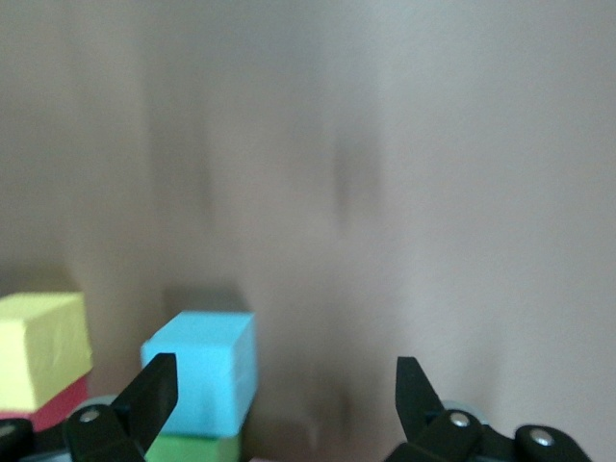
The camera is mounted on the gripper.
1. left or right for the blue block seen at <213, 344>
left
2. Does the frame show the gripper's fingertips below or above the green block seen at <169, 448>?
above
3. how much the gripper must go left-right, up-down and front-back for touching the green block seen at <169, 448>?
80mm to the left, 79mm down, 65mm forward
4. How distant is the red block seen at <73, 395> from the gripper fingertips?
roughly 225mm
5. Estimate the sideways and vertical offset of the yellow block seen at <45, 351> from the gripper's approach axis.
174mm to the left, 26mm down
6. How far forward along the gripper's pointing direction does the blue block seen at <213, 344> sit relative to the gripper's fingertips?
roughly 69mm
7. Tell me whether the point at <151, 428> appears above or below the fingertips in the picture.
below
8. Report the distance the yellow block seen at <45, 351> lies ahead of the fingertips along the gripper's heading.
roughly 89mm
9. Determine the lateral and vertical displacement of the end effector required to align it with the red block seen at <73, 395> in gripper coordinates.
176mm to the left, 74mm down
